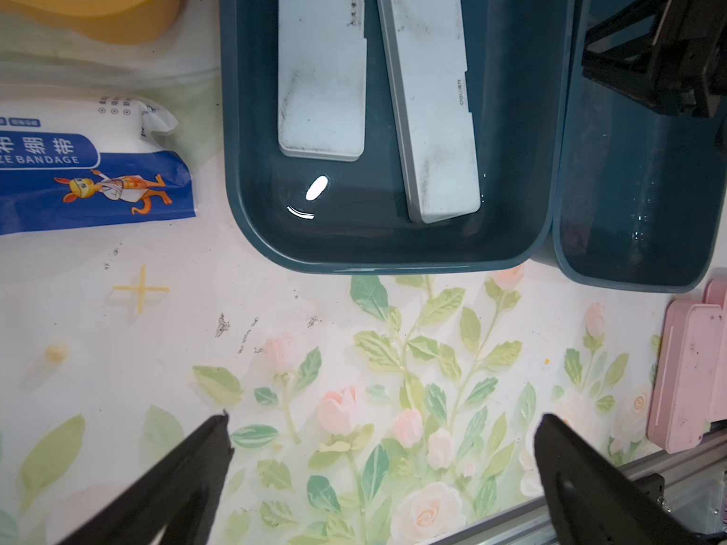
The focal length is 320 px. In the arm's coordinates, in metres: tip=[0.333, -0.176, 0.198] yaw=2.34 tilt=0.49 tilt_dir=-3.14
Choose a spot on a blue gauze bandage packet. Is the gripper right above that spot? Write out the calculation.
Blue gauze bandage packet: at (55, 159)
Going straight down, the gripper lands at: (311, 292)
Offset right in the image ~ -0.142 m
Offset up in the image ~ 0.091 m
Image right, in the arm's axes = (cos(yaw), sin(yaw)) = (cos(2.34), sin(2.34)) = (-0.696, 0.718)
Image up, in the arm's axes = (-sin(yaw), cos(yaw)) = (-0.718, -0.696)
Move = offset right * image right + offset up * image up = -0.142 * (-0.696, 0.718) + 0.091 * (-0.718, -0.696) = (0.033, -0.165) m
Goal = tip + move = (0.333, -0.176) + (0.033, -0.165) = (0.366, -0.341) m
Length of the move = sqrt(0.033**2 + (-0.165)**2) = 0.168 m
Lined up (within 0.02 m)? 0.168 >= 0.02, so no
